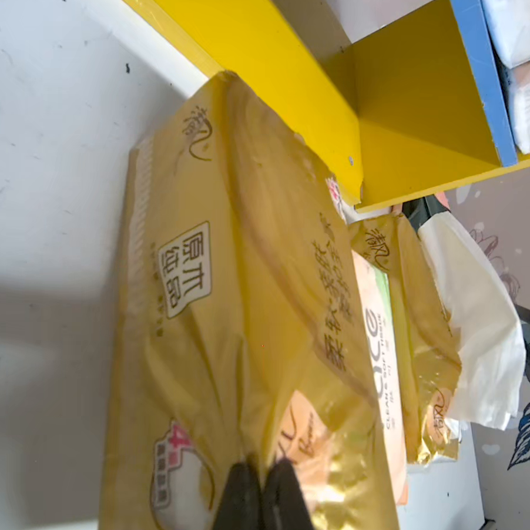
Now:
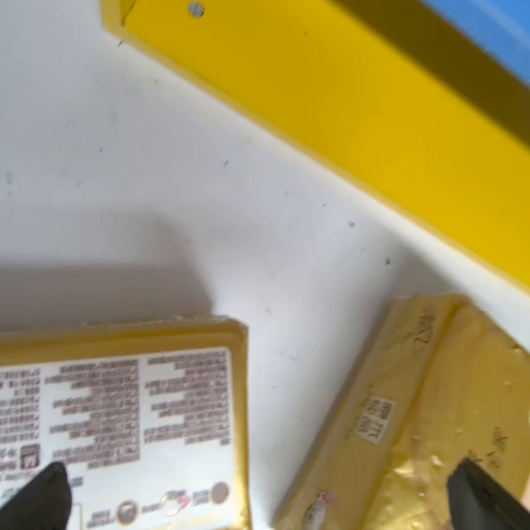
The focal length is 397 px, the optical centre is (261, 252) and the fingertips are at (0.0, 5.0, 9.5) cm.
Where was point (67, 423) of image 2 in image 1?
out of view
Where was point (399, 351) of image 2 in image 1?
[175, 176]
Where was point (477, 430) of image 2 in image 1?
[309, 217]
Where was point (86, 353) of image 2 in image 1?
out of view
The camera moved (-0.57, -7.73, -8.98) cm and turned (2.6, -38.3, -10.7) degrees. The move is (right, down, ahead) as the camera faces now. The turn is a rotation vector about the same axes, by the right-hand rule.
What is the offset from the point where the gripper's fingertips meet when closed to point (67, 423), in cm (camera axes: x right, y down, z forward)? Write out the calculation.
Same point in image 1: out of view, so can't triangulate
Depth by eye ≈ 14.2 cm
Right of the camera ≈ -7.0 cm
Down from the camera ≈ 5.7 cm
Offset = (right, down, depth) - fingertips = (-7.0, 5.7, 14.2) - (0.0, 5.0, 9.5) = (-7.0, 0.7, 4.7) cm
If I closed now, would that point be between the fingertips? no
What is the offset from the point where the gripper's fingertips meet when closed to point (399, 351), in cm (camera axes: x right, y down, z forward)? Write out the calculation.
Same point in image 1: (175, 176)
Lens distortion: small
Without the rotation = (175, 176) rotated by (-2.6, 38.3, 10.7) degrees = (470, 200)
Shift in y = 200 - 351 = -151 px
Pixels from centre = 200 - 252 = -52 px
Depth = (focal length * move down - pixels from centre * move ahead) / shift = (397 * (-7.73) - (-52) * (-8.98)) / (-151) = (-3068.81 - 466.96) / (-151) = -3535.77 / (-151) = 23.4 cm
Right of the camera ≈ 8.2 cm
Down from the camera ≈ 5.4 cm
Offset = (right, down, depth) - fingertips = (8.2, 5.4, 23.4) - (0.0, 5.0, 9.5) = (8.2, 0.4, 13.9) cm
If I closed now, would that point be between the fingertips? no
